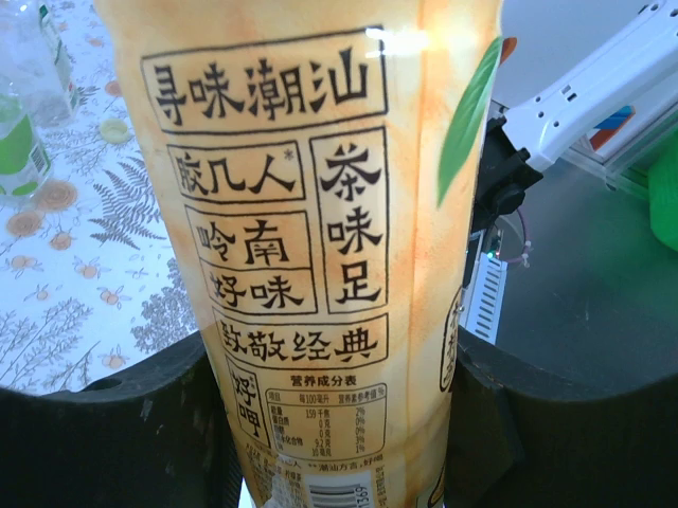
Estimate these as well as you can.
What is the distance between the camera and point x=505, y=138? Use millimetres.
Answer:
431
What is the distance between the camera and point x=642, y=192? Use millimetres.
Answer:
721
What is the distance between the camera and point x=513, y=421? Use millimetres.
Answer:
64
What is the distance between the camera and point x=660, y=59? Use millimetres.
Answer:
351
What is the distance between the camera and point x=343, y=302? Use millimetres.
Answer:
63
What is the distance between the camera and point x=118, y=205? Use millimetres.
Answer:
439
